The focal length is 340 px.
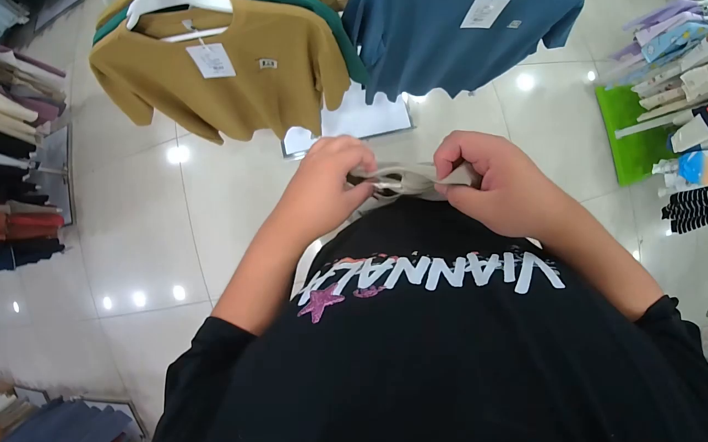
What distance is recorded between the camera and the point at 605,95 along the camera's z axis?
1.473 m

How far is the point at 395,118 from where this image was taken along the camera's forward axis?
1.525m

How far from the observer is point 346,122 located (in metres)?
1.503

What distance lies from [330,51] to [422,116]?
3.653 ft

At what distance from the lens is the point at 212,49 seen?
498 millimetres

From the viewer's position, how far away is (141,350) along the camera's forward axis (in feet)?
5.045

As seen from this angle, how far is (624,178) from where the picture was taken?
1583 millimetres

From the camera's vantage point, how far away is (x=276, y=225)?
36.7cm

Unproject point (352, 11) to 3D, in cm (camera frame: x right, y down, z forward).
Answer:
(-0.9, -37.7, 52.8)

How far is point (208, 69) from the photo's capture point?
1.871ft

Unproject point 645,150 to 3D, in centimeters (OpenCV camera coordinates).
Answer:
(185.3, -42.3, 153.7)

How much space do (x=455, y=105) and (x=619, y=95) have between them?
1.018 meters

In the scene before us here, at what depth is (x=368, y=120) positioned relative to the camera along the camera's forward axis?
151.1 cm

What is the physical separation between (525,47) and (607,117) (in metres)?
1.430

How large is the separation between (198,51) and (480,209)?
531 millimetres

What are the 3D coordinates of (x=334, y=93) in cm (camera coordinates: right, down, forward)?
(-4.5, -27.1, 68.7)
